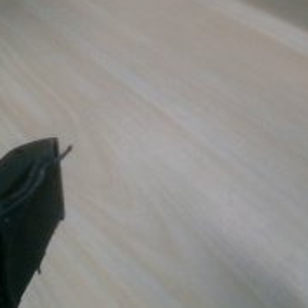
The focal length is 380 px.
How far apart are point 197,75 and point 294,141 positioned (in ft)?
0.218

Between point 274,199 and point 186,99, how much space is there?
7.1cm

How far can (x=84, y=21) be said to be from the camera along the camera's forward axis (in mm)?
257

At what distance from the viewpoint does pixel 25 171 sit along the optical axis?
0.081 metres

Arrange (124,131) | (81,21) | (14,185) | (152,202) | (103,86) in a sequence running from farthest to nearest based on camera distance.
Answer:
(81,21)
(103,86)
(124,131)
(152,202)
(14,185)

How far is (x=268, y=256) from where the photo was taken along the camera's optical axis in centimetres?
14.9

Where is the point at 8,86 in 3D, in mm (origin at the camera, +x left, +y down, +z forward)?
(89, -42, 233)

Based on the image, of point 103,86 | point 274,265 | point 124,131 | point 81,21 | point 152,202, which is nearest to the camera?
point 274,265

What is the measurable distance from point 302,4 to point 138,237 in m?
0.175

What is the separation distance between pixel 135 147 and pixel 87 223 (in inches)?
1.73

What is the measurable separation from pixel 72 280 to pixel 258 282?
2.93 inches

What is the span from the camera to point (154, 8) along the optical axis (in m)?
0.252

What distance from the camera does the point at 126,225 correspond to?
0.550 ft

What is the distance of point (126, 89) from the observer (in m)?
0.213

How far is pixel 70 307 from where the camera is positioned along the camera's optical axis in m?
0.153

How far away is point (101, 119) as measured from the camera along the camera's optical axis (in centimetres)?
20.4

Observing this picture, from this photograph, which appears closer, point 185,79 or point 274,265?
point 274,265

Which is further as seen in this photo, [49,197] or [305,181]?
[305,181]

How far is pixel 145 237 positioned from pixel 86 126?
72mm

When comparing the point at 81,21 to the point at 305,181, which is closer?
the point at 305,181

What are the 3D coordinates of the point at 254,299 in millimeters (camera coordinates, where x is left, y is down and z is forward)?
(-38, 54, 142)

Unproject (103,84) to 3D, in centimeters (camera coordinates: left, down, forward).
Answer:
(2.9, -4.0, 21.9)

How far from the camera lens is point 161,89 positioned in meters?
0.209
